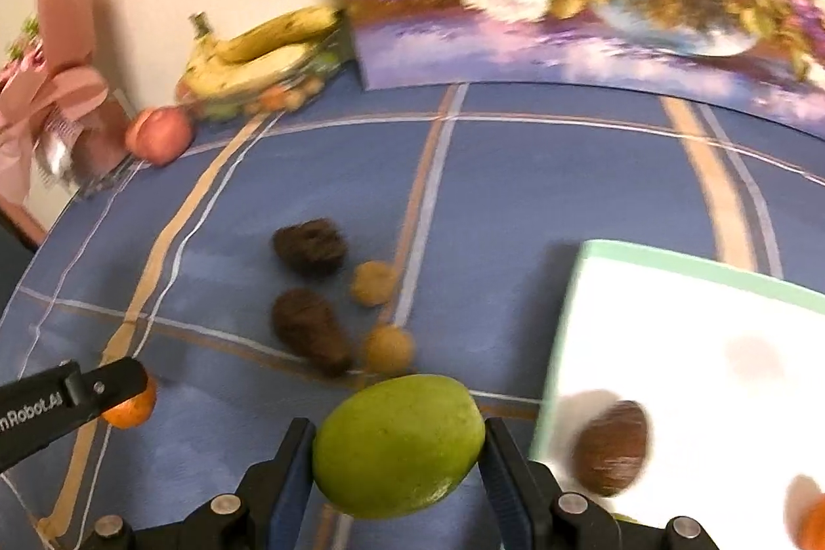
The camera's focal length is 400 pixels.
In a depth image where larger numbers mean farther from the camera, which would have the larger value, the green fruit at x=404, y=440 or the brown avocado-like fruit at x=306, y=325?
the brown avocado-like fruit
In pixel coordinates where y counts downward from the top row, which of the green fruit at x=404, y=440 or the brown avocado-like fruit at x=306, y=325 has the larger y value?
the green fruit
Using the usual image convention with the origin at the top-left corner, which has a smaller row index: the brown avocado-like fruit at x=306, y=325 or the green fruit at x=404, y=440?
the brown avocado-like fruit
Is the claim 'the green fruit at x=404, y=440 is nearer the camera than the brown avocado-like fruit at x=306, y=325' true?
yes
